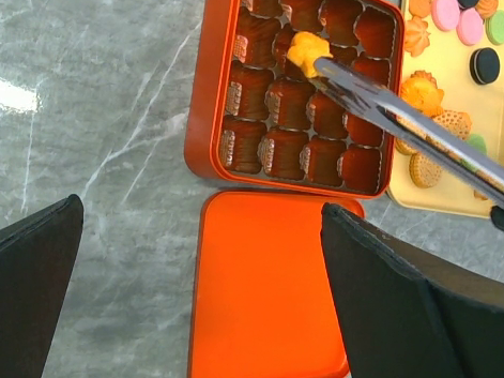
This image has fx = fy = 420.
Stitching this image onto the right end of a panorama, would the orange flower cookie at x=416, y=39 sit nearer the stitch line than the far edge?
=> no
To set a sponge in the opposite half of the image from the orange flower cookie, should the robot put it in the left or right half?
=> left
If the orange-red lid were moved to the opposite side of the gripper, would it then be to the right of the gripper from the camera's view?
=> no
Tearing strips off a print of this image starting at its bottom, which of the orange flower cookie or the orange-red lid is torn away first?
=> the orange-red lid
